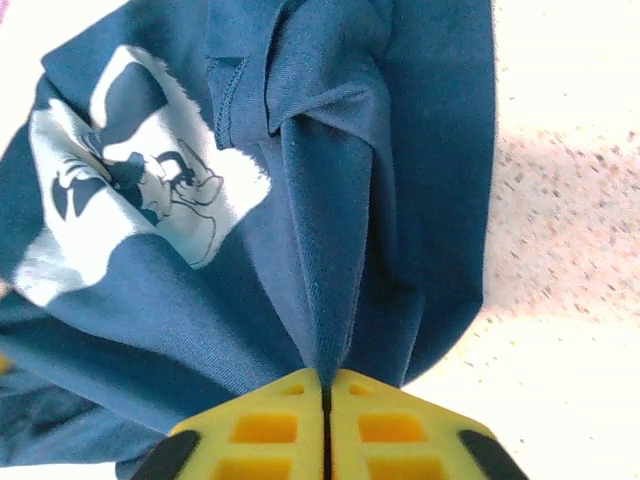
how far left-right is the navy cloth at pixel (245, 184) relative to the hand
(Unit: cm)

Left by 4.5 cm.

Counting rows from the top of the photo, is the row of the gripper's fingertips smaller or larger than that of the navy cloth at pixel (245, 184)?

Larger.

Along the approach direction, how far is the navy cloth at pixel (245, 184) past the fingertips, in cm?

14.5 cm.

